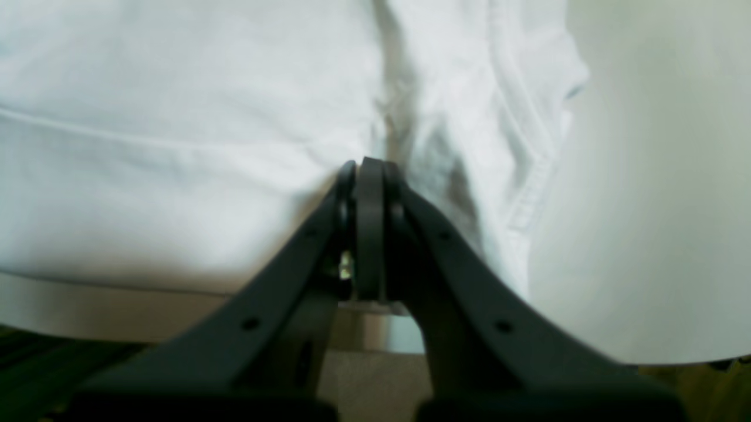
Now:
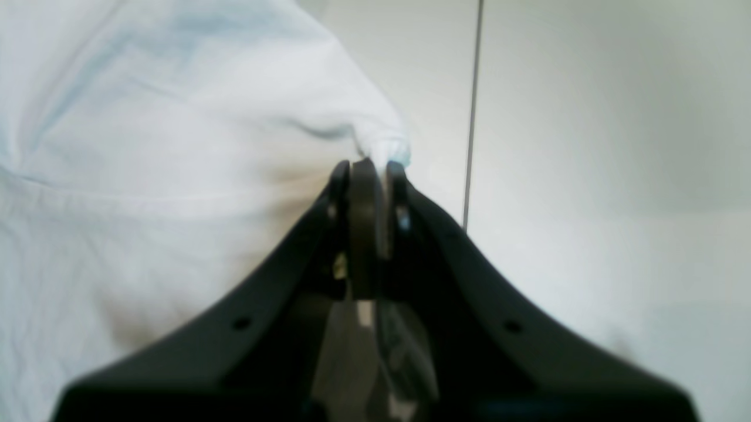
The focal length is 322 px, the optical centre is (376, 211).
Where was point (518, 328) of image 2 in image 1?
on the gripper
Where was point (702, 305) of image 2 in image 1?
out of view
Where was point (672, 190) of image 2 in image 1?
out of view
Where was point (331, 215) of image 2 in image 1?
on the gripper
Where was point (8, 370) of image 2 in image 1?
out of view
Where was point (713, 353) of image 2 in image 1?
out of view
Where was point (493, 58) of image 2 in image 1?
out of view
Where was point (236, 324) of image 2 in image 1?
on the gripper
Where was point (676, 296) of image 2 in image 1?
out of view
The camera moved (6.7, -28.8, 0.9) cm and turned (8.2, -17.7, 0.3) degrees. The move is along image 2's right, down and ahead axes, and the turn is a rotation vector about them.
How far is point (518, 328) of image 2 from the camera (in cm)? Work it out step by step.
Match in image 1: it moves with the camera, so can't triangulate
Depth by eye ≈ 5.6 cm
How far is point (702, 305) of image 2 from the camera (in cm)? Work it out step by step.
Match in image 1: out of view, so can't triangulate
Depth by eye ≈ 10.1 cm
